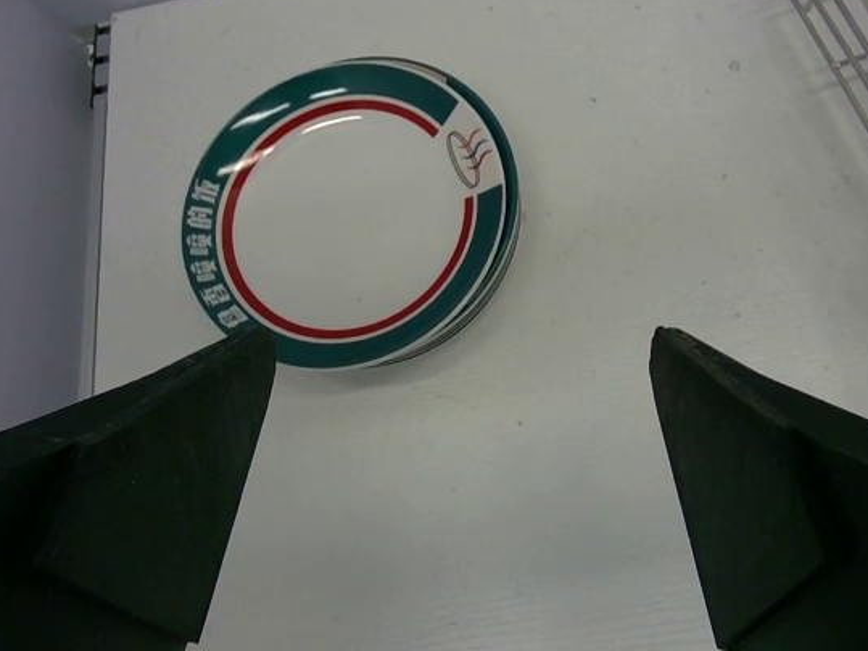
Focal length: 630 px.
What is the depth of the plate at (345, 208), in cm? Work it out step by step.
Actual size ≈ 20.1 cm
Edge pixels: (345, 63), (345, 368)
Apparent size = 368 - 63 = 305 px
Distance = focal length × actual size / apparent size = 630 × 20.1 / 305 = 41.5 cm
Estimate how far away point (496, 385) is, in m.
0.385
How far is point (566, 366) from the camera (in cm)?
38.2
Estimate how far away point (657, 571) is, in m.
0.344
